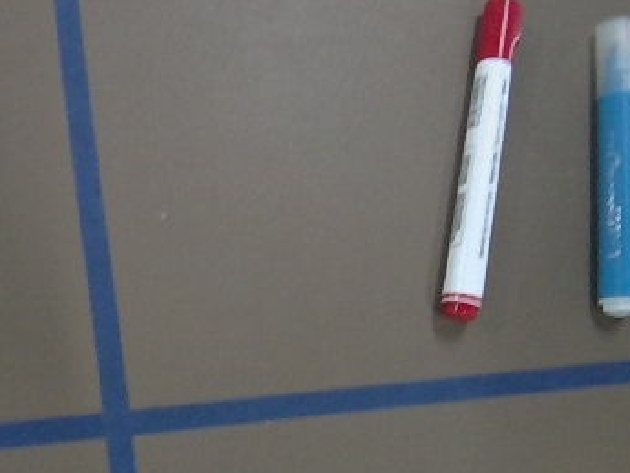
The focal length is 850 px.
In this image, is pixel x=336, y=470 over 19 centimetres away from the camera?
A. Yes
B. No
A

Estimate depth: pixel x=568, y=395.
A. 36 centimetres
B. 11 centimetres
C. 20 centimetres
A

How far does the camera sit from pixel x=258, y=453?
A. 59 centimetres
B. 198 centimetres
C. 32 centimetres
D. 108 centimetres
C

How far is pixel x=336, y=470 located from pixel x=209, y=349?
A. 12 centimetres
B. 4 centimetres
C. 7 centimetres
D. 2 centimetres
C

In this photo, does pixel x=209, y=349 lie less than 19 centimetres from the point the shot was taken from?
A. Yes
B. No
B

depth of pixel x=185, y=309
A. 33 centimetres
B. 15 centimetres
A

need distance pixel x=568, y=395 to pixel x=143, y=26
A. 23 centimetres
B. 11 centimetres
A

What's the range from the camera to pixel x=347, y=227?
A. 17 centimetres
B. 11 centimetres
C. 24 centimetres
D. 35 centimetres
D

